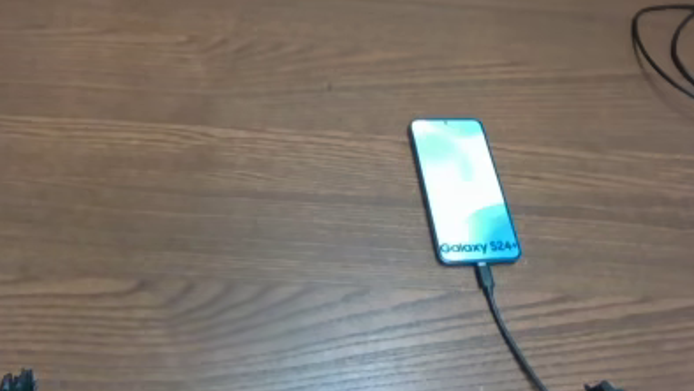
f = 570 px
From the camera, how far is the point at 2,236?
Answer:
44.6 centimetres
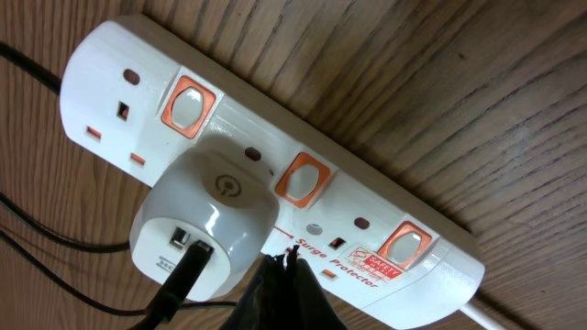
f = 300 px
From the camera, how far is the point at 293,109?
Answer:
13.1 centimetres
